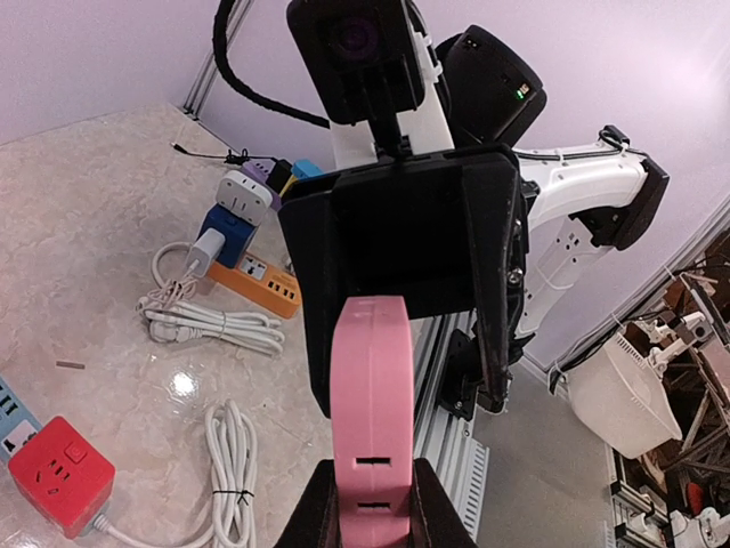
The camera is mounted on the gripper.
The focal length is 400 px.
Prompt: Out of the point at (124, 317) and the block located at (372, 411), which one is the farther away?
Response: point at (124, 317)

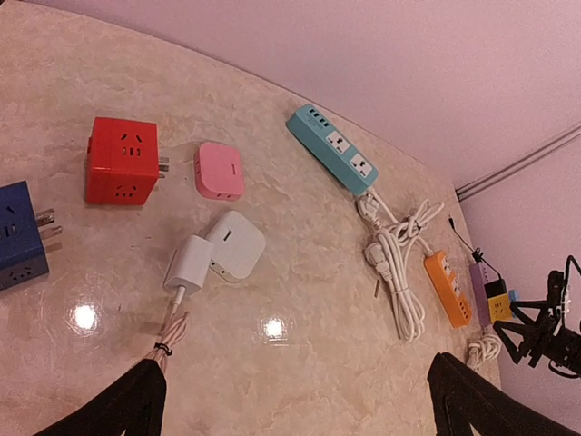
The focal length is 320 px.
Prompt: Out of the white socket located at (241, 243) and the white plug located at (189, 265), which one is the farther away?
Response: white socket

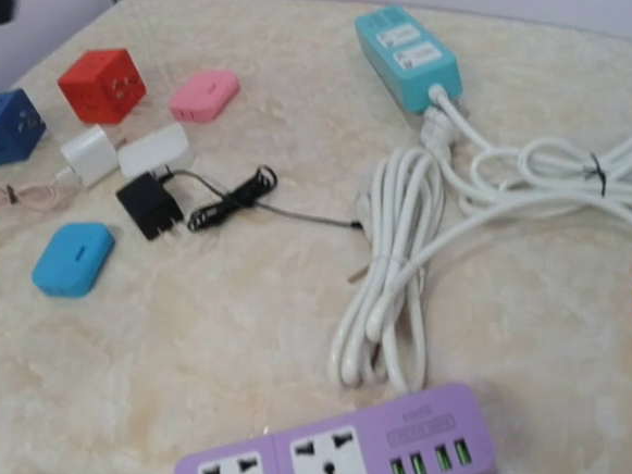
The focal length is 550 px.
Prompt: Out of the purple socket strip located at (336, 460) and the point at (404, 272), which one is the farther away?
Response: point at (404, 272)

